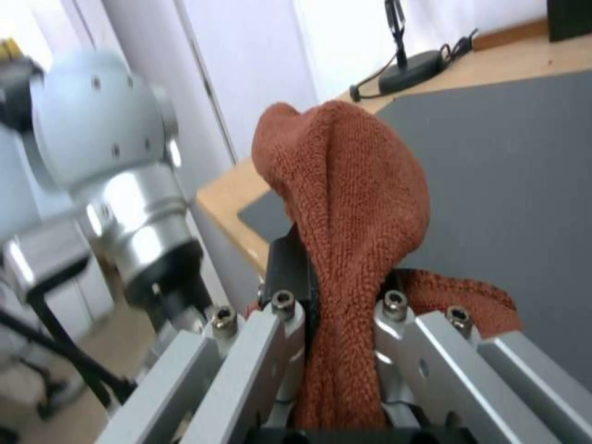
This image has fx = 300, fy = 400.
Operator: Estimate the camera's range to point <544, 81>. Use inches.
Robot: 15.9 inches
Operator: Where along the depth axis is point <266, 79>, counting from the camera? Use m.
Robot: 1.283 metres
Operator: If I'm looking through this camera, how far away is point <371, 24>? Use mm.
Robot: 937 millimetres
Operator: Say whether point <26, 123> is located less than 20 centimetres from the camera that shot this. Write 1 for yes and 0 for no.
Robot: 0
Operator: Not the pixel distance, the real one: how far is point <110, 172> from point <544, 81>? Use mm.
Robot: 525 millimetres
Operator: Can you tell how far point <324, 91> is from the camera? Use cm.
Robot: 126.1 centimetres
